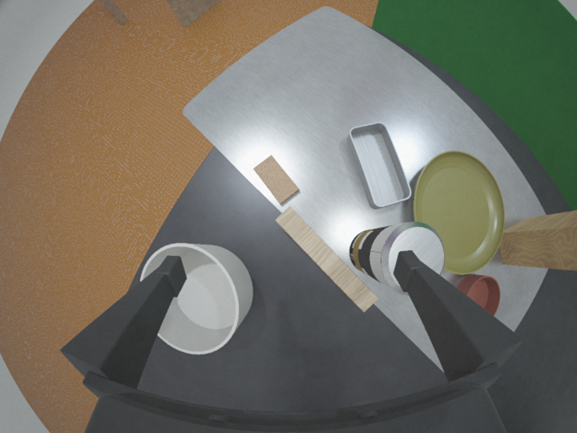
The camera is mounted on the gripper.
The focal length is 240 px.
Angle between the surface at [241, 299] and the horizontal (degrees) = 89
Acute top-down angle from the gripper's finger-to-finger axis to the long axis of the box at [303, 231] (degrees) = 48
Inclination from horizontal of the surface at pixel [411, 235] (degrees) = 0
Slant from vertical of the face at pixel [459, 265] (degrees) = 60
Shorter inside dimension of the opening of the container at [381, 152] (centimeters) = 5
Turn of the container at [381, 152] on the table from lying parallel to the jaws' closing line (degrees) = 76
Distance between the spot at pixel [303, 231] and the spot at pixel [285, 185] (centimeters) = 7
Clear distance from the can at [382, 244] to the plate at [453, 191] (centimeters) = 3
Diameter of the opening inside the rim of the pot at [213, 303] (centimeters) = 11
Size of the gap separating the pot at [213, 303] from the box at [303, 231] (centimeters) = 7
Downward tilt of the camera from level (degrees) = 83
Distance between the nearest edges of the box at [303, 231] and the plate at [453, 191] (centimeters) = 8
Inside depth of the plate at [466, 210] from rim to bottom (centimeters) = 2
